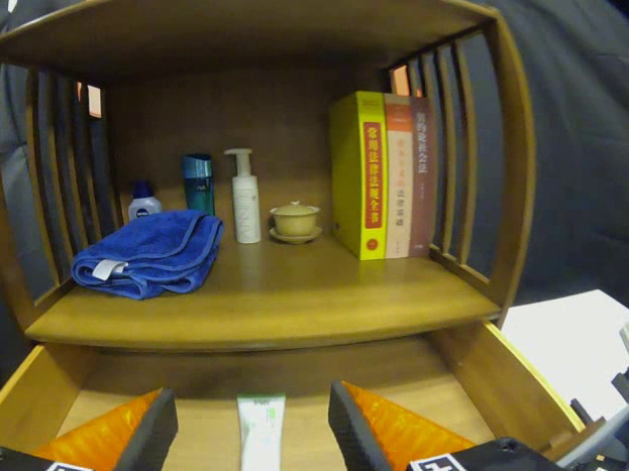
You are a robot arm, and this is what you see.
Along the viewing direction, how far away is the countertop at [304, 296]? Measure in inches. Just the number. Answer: 15.5
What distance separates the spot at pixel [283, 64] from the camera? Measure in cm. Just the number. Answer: 55.4
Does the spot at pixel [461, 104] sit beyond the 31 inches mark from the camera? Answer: nope
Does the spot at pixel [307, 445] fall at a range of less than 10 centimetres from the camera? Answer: nope
